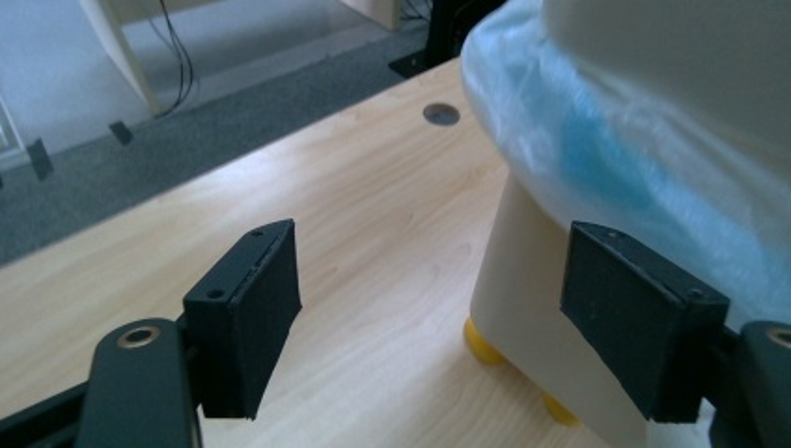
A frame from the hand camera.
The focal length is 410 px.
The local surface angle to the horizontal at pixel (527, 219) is 88 degrees.
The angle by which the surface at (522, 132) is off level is 68 degrees.
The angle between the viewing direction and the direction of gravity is 39 degrees.
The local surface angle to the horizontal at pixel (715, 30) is 80 degrees.
